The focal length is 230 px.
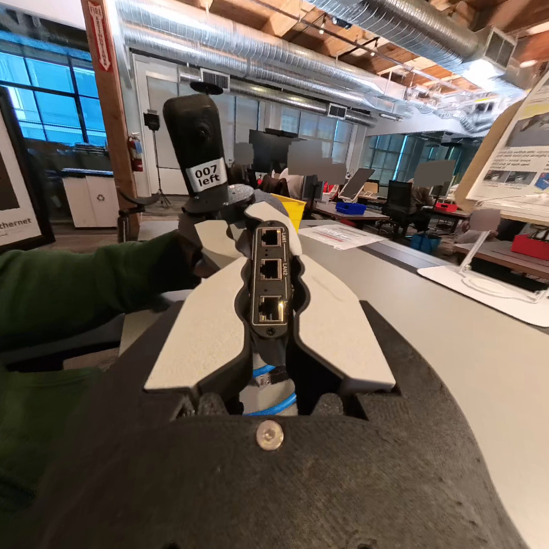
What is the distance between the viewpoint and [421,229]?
13.547 feet

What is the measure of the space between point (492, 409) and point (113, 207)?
4172 mm

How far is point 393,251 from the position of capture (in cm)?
67.8

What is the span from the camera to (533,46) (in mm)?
3608

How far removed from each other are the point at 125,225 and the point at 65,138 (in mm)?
5526

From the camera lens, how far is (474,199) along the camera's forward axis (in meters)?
0.524

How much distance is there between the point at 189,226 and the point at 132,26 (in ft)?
18.159

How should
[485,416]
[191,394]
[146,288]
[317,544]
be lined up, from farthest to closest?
1. [146,288]
2. [485,416]
3. [191,394]
4. [317,544]

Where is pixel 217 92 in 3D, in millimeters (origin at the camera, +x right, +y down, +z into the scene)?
(-779, -2471, 3140)

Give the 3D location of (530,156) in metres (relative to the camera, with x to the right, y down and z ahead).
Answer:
(0.501, -0.232, 0.455)

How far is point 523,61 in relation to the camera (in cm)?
379.3

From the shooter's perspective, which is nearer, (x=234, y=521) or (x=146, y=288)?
(x=234, y=521)

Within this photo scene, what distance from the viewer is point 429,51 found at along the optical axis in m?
3.014

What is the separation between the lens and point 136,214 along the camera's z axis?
9.209 feet

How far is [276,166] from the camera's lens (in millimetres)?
3609

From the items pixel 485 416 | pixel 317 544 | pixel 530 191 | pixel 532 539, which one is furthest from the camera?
pixel 530 191

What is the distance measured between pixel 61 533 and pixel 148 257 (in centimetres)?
29.3

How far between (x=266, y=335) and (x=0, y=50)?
6439mm

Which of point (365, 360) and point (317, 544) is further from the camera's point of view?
point (365, 360)

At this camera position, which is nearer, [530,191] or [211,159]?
[211,159]

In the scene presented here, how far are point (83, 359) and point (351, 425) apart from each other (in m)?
1.021

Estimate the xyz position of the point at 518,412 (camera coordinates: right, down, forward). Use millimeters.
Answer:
(234, 132, 222)

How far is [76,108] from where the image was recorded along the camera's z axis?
4181mm
